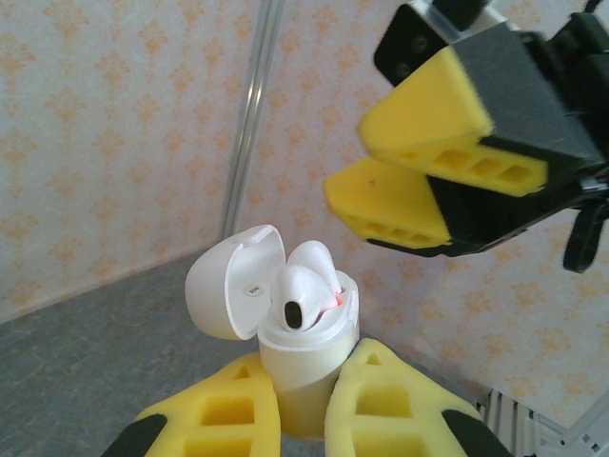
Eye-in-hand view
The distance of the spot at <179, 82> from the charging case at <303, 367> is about 75.0 cm.
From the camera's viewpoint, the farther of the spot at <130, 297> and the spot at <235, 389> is the spot at <130, 297>.
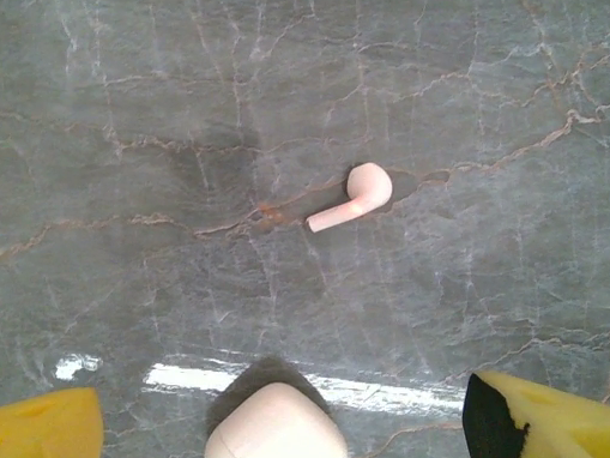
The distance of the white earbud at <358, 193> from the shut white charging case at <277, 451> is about 9.5 cm.
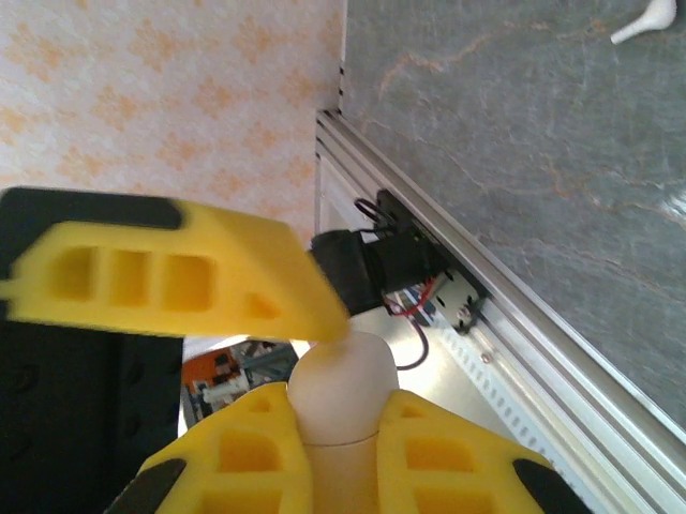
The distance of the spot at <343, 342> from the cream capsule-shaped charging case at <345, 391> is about 1.2 cm.
